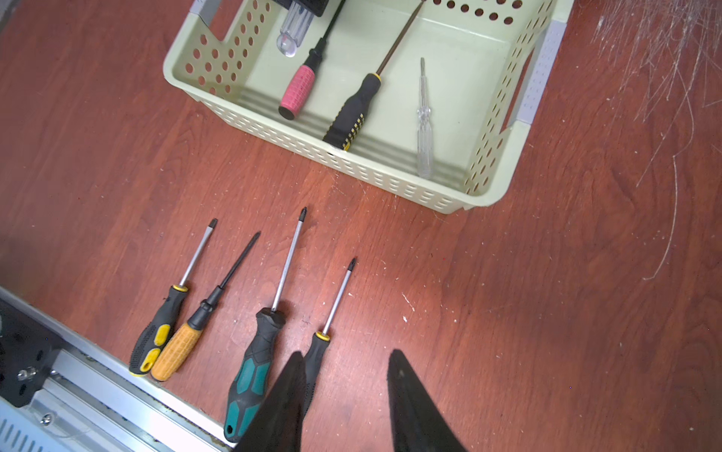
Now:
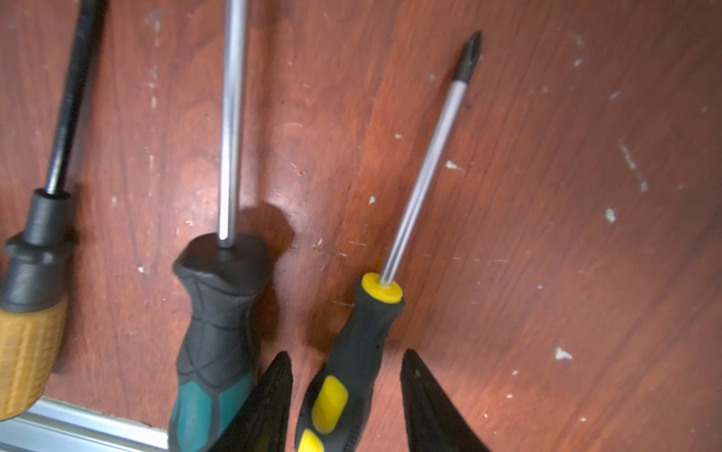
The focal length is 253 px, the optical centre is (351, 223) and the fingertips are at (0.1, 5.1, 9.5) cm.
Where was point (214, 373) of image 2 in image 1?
[259, 356]
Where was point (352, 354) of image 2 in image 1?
[308, 360]
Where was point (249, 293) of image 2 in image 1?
[278, 327]
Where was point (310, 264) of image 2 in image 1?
[299, 327]
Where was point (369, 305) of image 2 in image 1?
[317, 340]
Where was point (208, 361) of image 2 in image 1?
[258, 351]
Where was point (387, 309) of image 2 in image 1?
[324, 342]
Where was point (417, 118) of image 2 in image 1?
[339, 278]
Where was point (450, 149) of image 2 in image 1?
[349, 289]
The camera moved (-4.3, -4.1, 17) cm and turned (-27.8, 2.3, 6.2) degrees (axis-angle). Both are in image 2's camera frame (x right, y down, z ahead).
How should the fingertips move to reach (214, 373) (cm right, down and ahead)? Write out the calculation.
In image 1: (259, 356)
Lens distortion: small, but non-square pixels can throw off triangulation
Depth by eye: about 8.2 cm
Right of the camera: about -4.4 cm
Down from the camera: about 4.5 cm
From the fingertips = (right, down, depth) - fingertips = (-4.4, 4.5, 8.2) - (0.1, 5.1, 9.5) = (-4.5, -0.6, -1.3) cm
Would closing now pinch that exact spot? maybe
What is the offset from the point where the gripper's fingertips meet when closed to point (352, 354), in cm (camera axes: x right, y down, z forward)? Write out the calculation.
In image 1: (308, 360)
Lens distortion: small, but non-square pixels can throw off triangulation
Depth by eye: about 8.7 cm
Right of the camera: about 0.0 cm
Down from the camera: about 4.2 cm
From the fingertips = (right, down, depth) - fingertips = (0.0, 4.2, 8.7) - (0.1, 5.1, 9.5) = (-0.1, -0.9, -0.8) cm
Would closing now pinch that exact spot? maybe
